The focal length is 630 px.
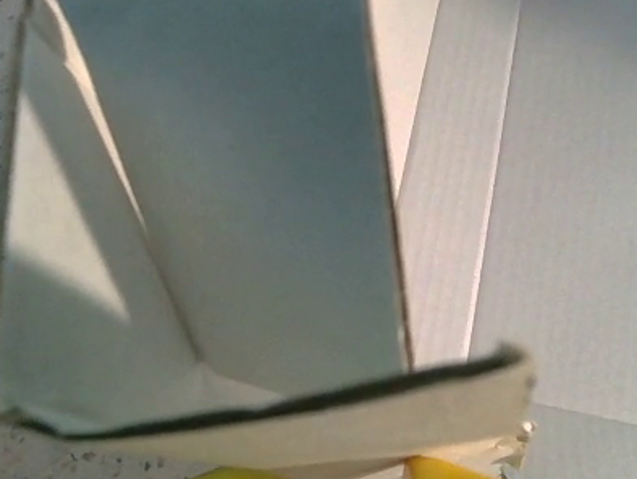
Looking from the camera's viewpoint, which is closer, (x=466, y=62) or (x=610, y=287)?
(x=610, y=287)

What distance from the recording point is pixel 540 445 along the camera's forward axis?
6.18 inches

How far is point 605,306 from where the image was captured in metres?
0.176

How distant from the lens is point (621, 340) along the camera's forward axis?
17.1 cm

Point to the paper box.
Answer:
(227, 164)

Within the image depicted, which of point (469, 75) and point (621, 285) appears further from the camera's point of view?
point (469, 75)

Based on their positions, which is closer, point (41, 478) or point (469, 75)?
point (41, 478)

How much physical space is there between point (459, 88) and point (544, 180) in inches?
1.67

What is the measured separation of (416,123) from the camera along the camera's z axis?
0.663ft

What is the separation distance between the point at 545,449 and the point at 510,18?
151 millimetres

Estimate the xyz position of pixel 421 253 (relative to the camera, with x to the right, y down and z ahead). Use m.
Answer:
(0.030, 0.004, 0.181)

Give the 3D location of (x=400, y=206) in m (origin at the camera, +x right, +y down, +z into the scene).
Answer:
(0.024, -0.010, 0.188)

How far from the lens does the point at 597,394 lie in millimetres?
164

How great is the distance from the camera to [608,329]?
0.173 m

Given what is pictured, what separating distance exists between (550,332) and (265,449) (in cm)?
12.3

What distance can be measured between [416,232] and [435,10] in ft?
0.294

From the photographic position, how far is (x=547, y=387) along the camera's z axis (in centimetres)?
16.4

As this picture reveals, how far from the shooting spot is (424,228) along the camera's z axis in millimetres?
185
